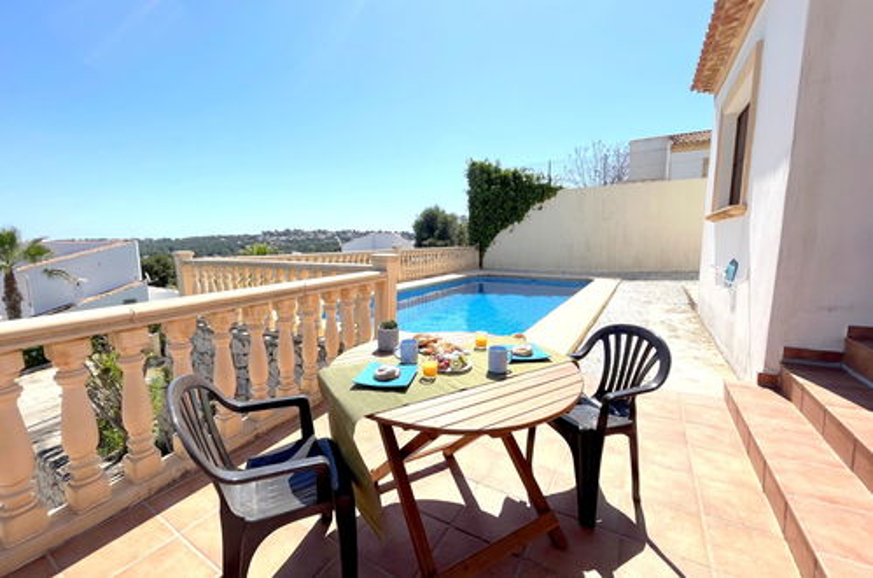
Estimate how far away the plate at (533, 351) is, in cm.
176.4
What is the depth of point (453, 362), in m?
1.644
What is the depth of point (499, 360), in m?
1.585
